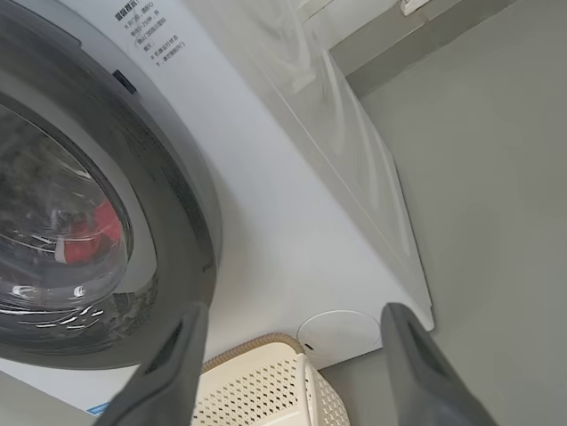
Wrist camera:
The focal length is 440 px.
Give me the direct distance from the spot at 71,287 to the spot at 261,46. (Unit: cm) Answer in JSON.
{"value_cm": 36.1}
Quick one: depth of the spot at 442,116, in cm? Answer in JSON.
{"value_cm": 79.0}
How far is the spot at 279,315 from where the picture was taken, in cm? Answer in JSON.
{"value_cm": 51.1}
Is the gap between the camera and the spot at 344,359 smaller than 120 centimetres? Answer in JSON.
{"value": true}
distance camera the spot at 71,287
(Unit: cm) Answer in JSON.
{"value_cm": 52.2}
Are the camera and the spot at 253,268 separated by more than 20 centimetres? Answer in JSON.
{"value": true}
